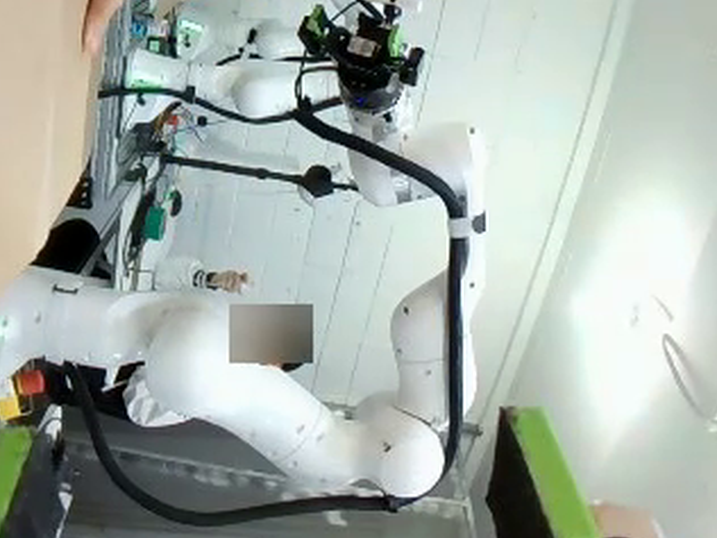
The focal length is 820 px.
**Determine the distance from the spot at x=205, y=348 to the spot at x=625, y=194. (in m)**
About 2.466 m.

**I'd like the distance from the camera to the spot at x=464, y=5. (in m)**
3.188 m.

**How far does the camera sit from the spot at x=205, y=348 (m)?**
I'd say 1.033 m.

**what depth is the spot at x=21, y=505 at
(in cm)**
It's 11.5 cm away.

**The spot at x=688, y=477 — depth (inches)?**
Depth: 95.5 in.

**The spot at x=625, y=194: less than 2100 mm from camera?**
No.

